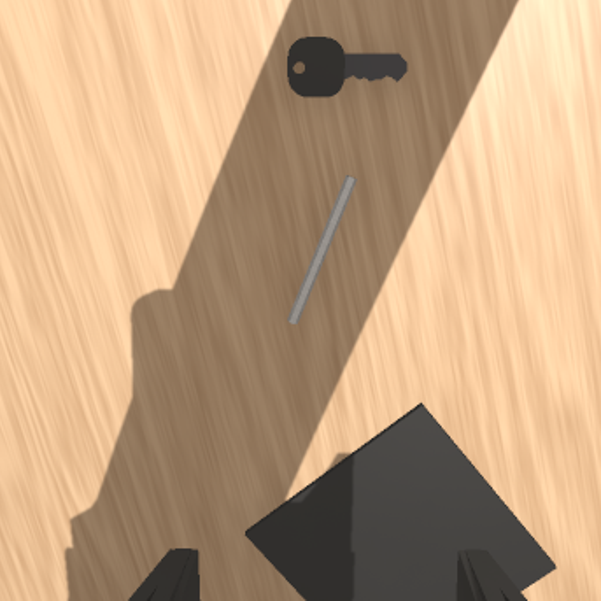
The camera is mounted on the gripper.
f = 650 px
in-plane offset from the gripper's centerline to the driver bit at (321, 249): Left: 0 centimeters, up: 5 centimeters.
the tile at (396, 523) distance (gripper tips): 14 centimeters.
the key at (337, 67) up/down from approach axis (gripper frame): Up: 11 centimeters.
